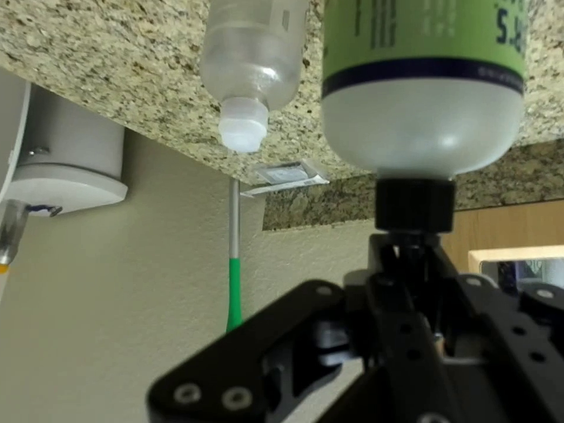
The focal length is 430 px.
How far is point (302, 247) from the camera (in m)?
0.736
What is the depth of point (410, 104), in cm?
12.0
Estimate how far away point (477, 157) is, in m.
0.131
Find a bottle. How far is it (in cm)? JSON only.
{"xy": [250, 60], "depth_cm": 23.1}
